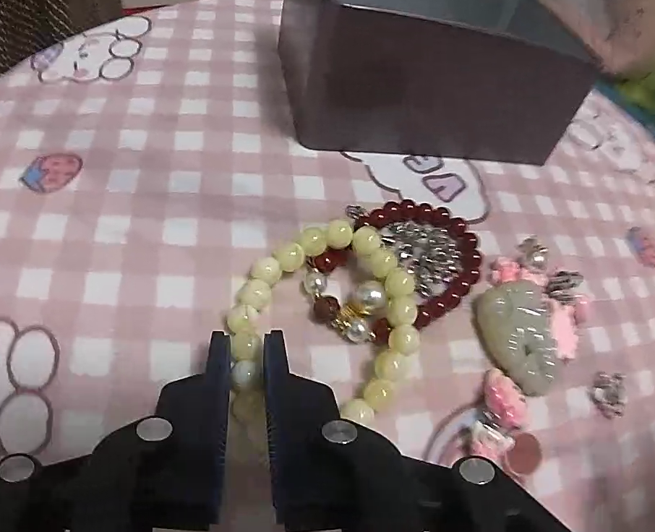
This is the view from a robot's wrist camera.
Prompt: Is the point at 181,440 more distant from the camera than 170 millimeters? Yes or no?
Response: No.

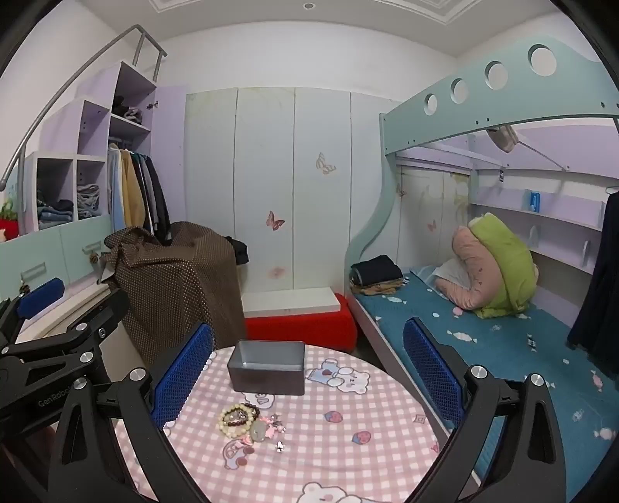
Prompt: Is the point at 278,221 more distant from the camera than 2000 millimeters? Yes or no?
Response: No.

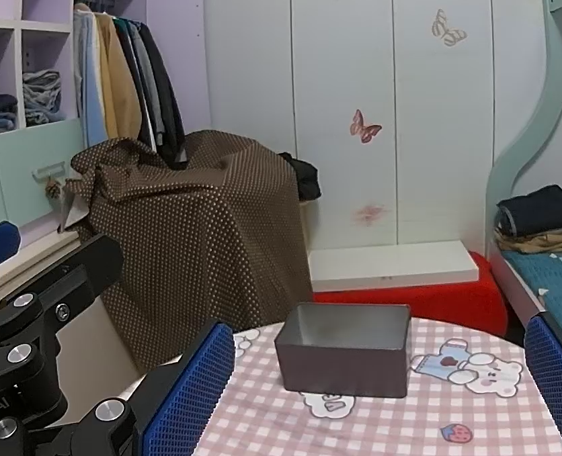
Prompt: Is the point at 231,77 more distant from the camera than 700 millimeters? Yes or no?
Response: Yes.

